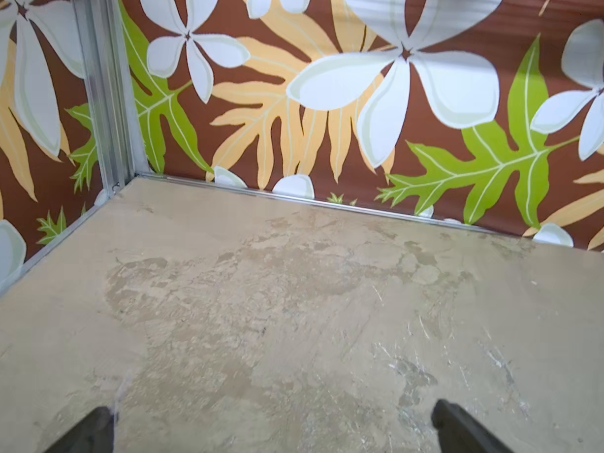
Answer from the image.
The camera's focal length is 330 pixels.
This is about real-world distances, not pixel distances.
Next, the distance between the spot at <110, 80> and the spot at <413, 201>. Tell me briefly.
That's roughly 457 millimetres.
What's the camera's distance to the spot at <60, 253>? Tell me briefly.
Somewhere near 314 millimetres.
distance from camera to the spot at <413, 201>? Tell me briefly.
Approximately 518 millimetres.
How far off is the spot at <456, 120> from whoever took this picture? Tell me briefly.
442 millimetres or so.
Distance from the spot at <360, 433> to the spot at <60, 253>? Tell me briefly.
Roughly 312 millimetres.
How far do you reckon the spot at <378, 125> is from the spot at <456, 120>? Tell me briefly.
~96 millimetres
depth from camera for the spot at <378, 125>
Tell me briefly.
454 millimetres, roughly.
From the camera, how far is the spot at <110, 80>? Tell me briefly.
The depth is 430 millimetres.
